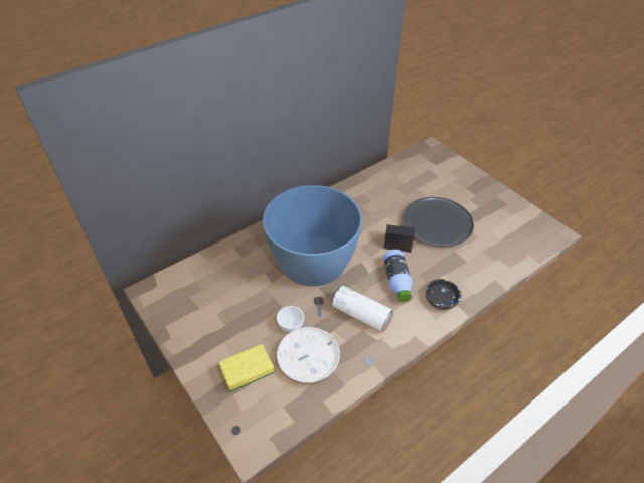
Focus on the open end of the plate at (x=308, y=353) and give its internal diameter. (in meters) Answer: 0.129
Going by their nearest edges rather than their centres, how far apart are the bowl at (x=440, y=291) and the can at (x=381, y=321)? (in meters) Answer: 0.092
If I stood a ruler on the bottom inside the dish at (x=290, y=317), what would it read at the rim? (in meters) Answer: 0.024
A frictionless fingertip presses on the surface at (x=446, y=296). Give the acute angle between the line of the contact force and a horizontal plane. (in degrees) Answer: 89
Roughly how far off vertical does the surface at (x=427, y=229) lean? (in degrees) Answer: 90
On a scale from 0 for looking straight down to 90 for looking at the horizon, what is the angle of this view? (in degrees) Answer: 43
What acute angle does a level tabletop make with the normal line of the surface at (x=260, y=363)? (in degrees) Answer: 90
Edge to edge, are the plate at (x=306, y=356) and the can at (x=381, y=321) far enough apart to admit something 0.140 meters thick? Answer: no
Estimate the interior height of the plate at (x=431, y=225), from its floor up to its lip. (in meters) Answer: 0.011
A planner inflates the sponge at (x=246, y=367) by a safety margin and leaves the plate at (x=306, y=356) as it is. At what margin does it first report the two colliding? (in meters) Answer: 0.014
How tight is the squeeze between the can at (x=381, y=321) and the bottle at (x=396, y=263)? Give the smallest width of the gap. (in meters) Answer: 0.041
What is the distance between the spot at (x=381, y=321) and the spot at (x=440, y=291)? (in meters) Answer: 0.190
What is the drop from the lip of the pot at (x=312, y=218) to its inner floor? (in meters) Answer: 0.143
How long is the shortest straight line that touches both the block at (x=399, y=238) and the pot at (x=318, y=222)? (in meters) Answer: 0.080
